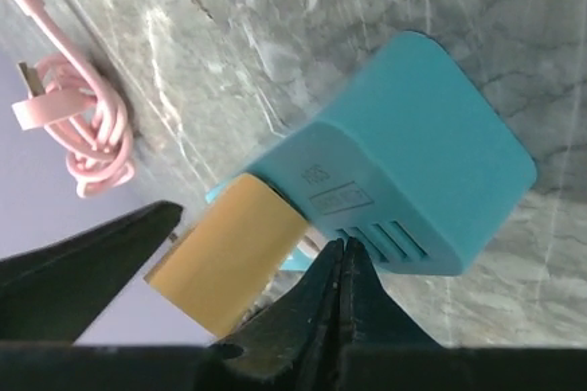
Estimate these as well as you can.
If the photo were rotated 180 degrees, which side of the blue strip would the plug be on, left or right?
right

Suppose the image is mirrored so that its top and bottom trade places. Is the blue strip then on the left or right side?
right

